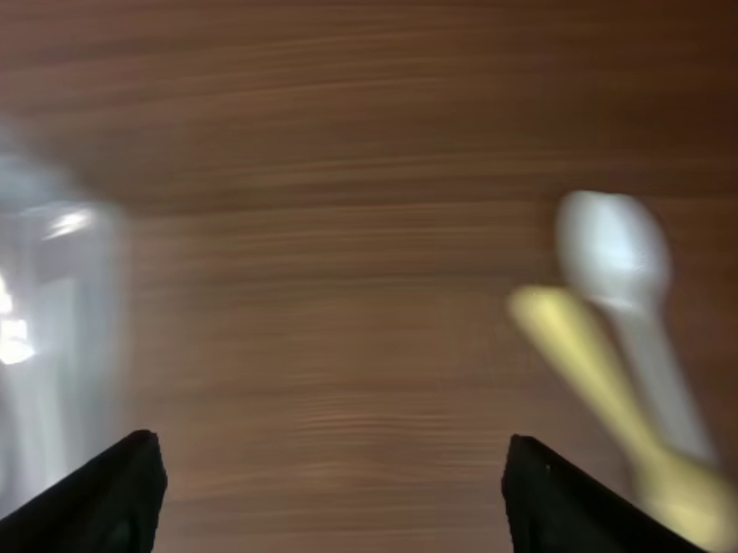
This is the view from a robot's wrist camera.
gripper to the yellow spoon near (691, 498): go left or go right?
right
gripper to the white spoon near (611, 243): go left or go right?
right
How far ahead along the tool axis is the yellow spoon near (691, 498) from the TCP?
10.7cm
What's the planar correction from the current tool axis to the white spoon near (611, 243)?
14.4cm to the right, 2.1cm down
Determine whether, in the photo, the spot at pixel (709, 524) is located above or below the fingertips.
below
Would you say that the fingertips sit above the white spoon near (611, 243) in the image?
no
